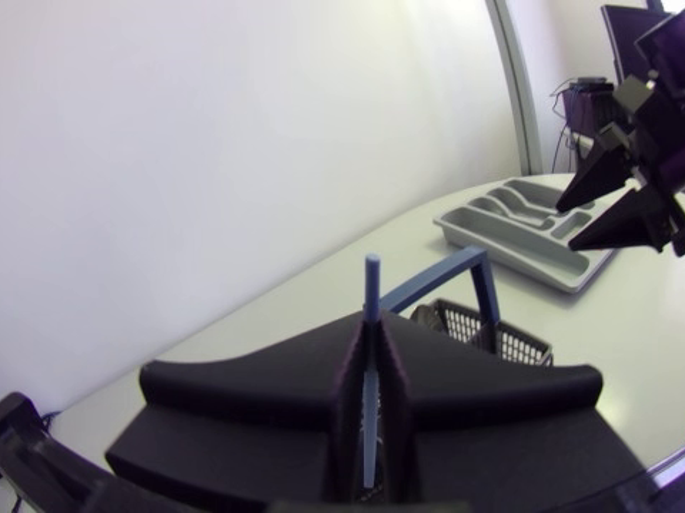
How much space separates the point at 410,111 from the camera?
0.862 meters

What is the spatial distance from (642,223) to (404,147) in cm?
78.2

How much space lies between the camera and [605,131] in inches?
8.09

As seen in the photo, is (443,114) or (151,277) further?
(443,114)

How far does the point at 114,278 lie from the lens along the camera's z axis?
0.572m

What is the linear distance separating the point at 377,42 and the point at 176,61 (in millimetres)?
539

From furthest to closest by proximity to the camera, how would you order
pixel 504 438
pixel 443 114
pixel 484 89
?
pixel 484 89, pixel 443 114, pixel 504 438

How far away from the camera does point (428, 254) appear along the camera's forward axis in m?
0.667

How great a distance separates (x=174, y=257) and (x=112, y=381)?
362 millimetres

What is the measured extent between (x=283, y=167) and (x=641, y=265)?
2.521 feet

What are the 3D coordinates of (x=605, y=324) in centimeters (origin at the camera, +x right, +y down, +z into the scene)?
(36.2, 10.4, 33.4)

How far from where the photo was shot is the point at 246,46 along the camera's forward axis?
594 mm

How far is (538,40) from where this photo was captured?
116.4 cm

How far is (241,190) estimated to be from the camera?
2.245 feet

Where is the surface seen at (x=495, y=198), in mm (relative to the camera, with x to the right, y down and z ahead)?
(348, -129, 669)

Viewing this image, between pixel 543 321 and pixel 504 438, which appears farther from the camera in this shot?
pixel 543 321

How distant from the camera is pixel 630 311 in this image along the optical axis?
32.5 cm

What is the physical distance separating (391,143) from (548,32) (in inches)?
55.70

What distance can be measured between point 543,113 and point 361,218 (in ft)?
3.612

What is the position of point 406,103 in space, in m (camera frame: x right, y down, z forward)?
(0.179, -0.443, 0.848)

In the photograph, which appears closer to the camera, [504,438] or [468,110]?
[504,438]

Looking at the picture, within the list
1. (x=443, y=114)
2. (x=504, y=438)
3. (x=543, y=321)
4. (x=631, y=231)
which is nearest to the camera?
(x=504, y=438)

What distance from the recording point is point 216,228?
0.675 meters
